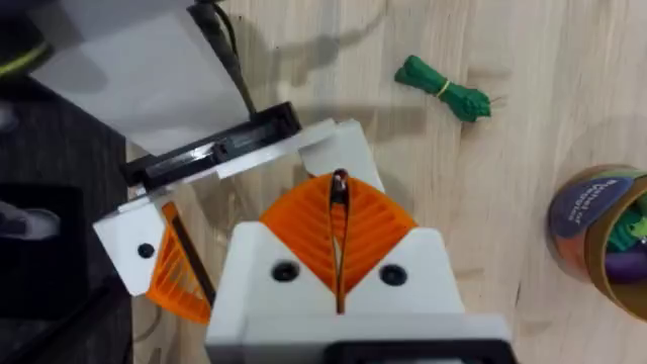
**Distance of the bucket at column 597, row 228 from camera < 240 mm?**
No

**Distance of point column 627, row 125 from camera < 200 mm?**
No

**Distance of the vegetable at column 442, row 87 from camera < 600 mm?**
Yes

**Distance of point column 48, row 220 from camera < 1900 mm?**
Yes

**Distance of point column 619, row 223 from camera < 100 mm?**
No

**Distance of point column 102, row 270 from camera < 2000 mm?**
Yes

